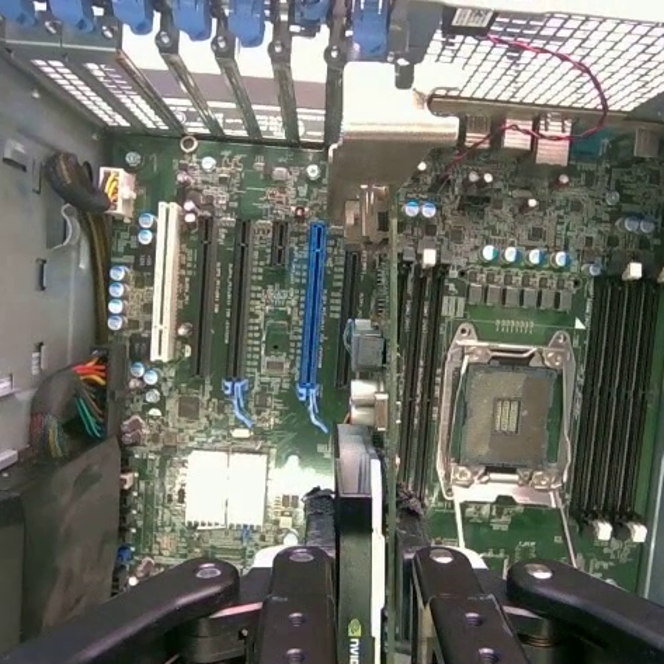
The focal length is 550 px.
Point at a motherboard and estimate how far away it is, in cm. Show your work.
Pixel: (253, 306)
Edge pixels: (131, 360), (660, 361)
Size in pixels = sqrt((660 - 131)^2 + (361 - 360)^2) = 529 px
True size ≈ 30.5 cm
Distance from the camera = focal length * true size / size in pixels = 550 * 30.5 / 529 = 31.7 cm
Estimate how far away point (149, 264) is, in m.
0.307
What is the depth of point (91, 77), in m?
0.224
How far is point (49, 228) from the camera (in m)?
0.256
